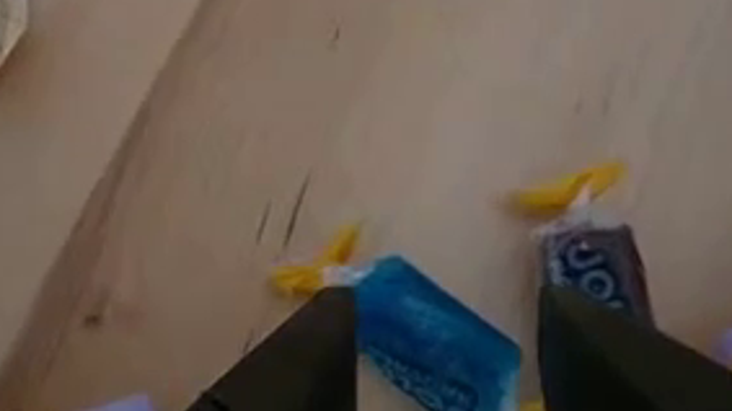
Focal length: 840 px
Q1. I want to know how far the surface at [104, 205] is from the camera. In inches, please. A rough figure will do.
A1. It's 5 in away.

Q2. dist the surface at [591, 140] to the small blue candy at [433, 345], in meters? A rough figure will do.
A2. Around 0.05 m, point to point.

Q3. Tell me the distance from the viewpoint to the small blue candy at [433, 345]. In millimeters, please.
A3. The small blue candy at [433, 345] sits about 129 mm away.

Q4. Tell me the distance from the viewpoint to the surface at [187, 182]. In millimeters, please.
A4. Approximately 138 mm.

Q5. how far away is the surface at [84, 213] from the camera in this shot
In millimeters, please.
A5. 134 mm, roughly.

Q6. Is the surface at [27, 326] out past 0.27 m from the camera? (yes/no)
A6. no

